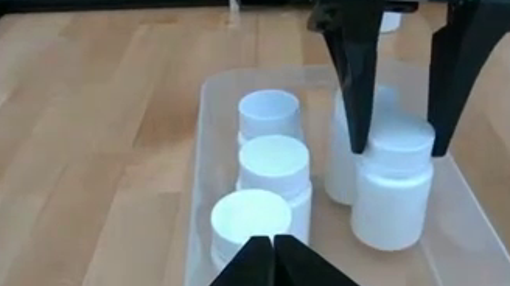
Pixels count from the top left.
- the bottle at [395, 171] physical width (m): 0.037
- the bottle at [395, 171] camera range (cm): 25.2
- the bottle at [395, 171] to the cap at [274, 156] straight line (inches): 2.4
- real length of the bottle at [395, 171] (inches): 3.0
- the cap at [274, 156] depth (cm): 25.8
